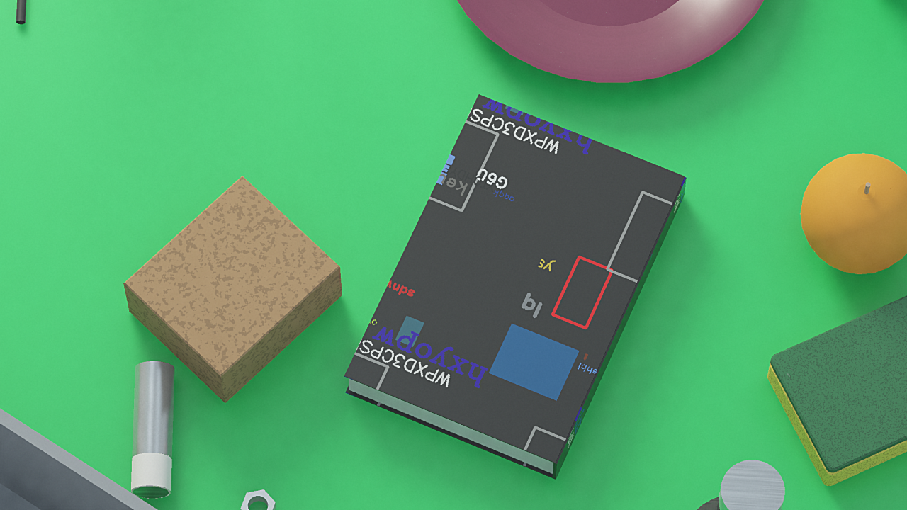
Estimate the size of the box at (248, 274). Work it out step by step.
Physical size: about 9.5 cm
Edges: (168, 349), (298, 228)
Size in pixels = sqrt((298 - 168)^2 + (349 - 228)^2) = 178 px
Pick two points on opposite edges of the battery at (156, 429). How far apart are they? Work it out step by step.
Physical size: about 2.0 cm
Edges: (133, 429), (172, 430)
Size in pixels = sqrt((172 - 133)^2 + (430 - 429)^2) = 39 px
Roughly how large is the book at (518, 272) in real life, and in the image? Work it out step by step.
Physical size: about 17.9 cm
Edges: (446, 434), (581, 135)
Size in pixels = sqrt((581 - 446)^2 + (434 - 135)^2) = 328 px
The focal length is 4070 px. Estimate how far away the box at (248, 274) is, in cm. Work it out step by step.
Distance from the camera = focal length * physical size / size in pixels = 4070 * 9.5 / 178 = 217.2 cm
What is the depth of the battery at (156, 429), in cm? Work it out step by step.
Distance from the camera = focal length * physical size / size in pixels = 4070 * 2.0 / 39 = 208.7 cm
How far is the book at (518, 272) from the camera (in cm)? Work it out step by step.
Distance from the camera = focal length * physical size / size in pixels = 4070 * 17.9 / 328 = 222.1 cm
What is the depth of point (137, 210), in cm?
220.6
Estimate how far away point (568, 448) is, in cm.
214.8
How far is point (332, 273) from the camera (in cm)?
214.8
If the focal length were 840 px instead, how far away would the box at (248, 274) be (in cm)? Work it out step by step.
Distance from the camera = focal length * physical size / size in pixels = 840 * 9.5 / 178 = 44.8 cm
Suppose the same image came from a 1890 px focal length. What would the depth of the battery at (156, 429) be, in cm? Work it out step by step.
Distance from the camera = focal length * physical size / size in pixels = 1890 * 2.0 / 39 = 96.9 cm
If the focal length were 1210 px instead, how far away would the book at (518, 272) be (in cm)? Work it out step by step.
Distance from the camera = focal length * physical size / size in pixels = 1210 * 17.9 / 328 = 66.0 cm
